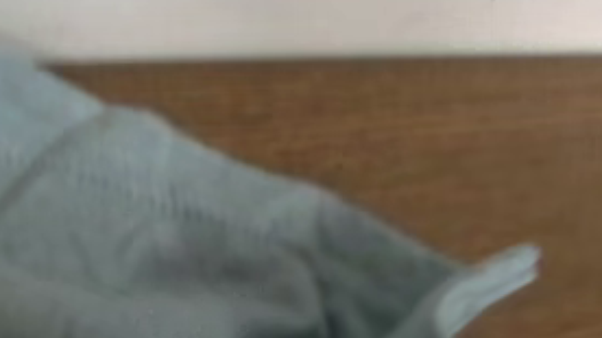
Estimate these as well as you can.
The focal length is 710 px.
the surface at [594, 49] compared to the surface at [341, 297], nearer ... The surface at [341, 297].
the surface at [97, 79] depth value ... 17.0 cm.
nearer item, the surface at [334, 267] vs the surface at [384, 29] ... The surface at [334, 267].
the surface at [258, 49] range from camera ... 18.9 cm.
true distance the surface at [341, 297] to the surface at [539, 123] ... 9.5 cm.
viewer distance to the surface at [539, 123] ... 21.7 cm.
